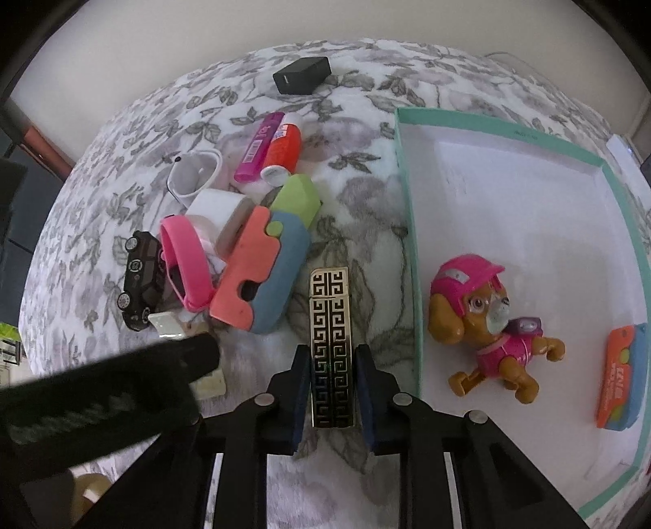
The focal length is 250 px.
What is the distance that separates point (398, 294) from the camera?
0.447 ft

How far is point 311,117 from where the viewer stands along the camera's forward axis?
0.192 m

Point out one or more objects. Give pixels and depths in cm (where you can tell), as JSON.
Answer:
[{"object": "gold-and-black patterned bar", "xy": [330, 309], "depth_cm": 12.3}, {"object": "pink-capped toy dog", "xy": [484, 326], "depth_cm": 9.0}, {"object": "teal box", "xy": [409, 228]}]

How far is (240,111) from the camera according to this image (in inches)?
8.48

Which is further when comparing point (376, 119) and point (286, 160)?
point (376, 119)

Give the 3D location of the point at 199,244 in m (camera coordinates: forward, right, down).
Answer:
(0.126, -0.073, -0.024)

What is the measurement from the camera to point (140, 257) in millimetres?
143

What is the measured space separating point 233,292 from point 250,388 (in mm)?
57

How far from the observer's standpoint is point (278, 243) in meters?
0.135

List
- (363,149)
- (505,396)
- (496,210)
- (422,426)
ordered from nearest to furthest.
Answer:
(422,426)
(505,396)
(496,210)
(363,149)

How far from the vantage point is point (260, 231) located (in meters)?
0.138

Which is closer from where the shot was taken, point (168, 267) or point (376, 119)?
point (168, 267)

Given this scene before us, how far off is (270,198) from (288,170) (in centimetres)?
2.5

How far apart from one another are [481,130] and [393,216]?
0.366ft

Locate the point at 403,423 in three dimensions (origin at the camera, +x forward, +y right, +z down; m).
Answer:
(0.069, 0.023, 0.044)

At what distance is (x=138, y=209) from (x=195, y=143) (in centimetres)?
9.5

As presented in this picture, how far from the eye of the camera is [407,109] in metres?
0.139

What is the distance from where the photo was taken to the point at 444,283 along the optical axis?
0.332ft
